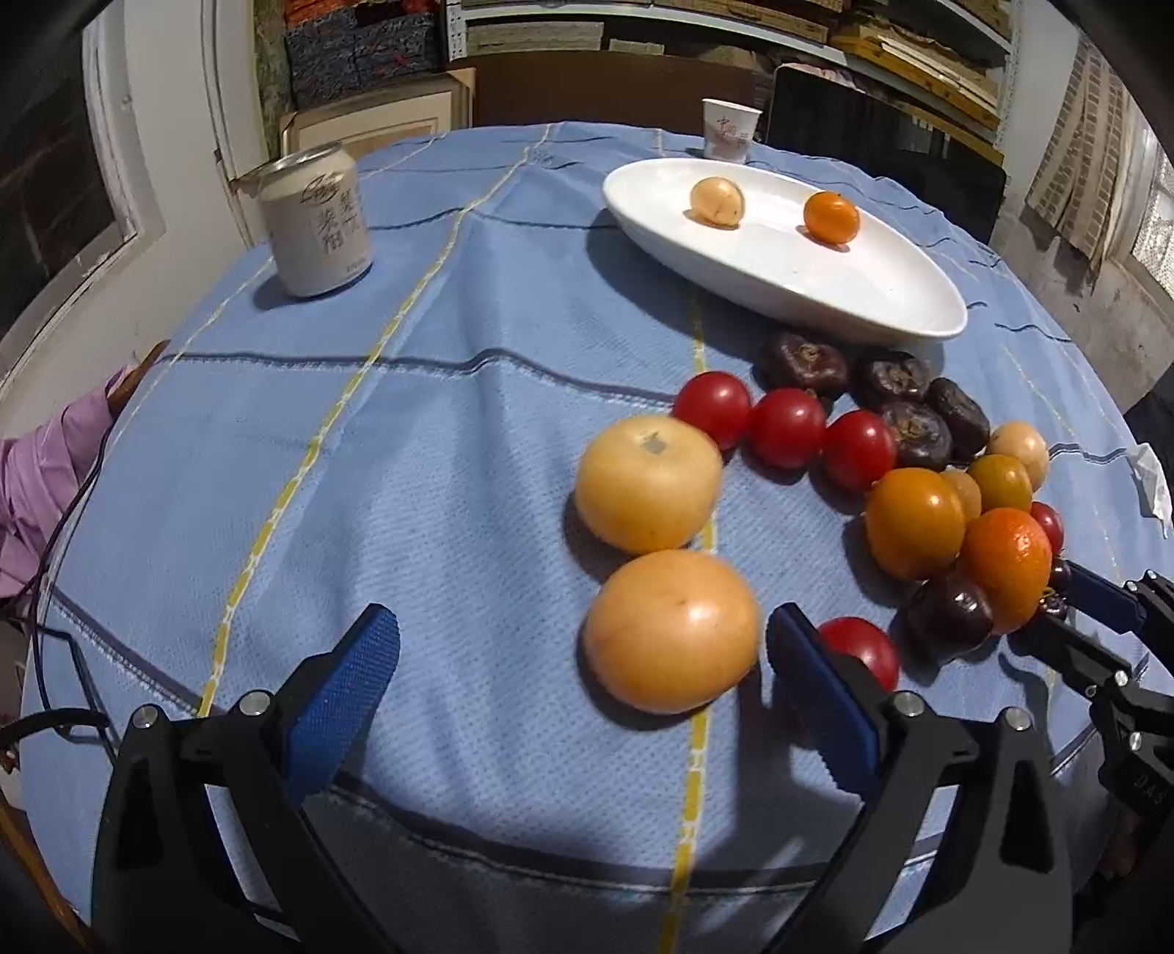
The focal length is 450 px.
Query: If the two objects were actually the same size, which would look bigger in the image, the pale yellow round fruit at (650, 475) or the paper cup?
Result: The pale yellow round fruit.
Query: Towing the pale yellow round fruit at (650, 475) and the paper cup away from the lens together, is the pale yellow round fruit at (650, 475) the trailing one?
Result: Yes.
